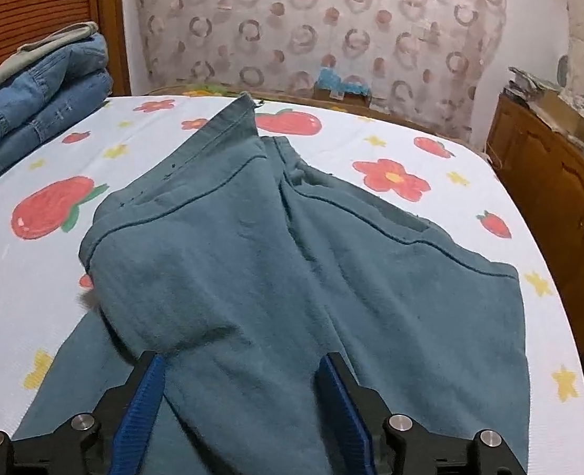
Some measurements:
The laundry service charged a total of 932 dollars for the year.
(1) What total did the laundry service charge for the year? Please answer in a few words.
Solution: 932 dollars
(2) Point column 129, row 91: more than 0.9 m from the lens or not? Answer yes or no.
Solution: yes
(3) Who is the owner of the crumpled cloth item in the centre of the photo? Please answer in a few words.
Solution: Cannot tell from the photo
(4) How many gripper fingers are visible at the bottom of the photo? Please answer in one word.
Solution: Two
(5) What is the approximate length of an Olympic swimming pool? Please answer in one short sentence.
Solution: An Olympic swimming pool is 50 metres long.
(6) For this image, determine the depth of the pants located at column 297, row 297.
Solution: 0.13 m
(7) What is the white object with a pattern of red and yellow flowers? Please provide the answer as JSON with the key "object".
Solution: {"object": "tabletop"}
